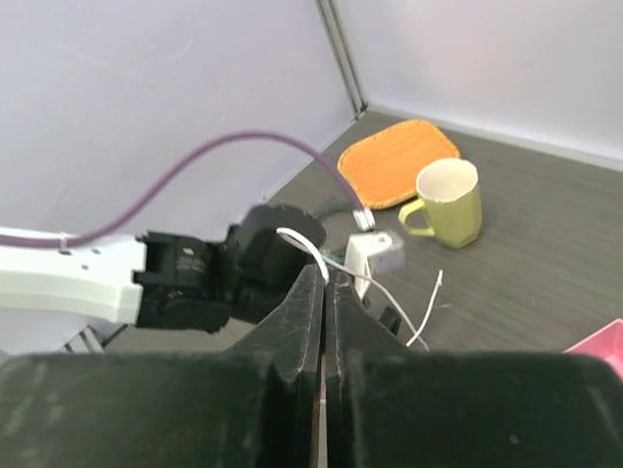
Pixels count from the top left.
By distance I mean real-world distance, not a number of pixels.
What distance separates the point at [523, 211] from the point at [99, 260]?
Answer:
55.9 centimeters
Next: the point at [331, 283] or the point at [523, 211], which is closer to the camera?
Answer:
the point at [331, 283]
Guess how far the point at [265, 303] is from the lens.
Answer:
40.7 centimeters
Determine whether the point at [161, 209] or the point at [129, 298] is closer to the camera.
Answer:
the point at [129, 298]
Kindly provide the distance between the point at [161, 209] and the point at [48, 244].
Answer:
47.7 centimeters
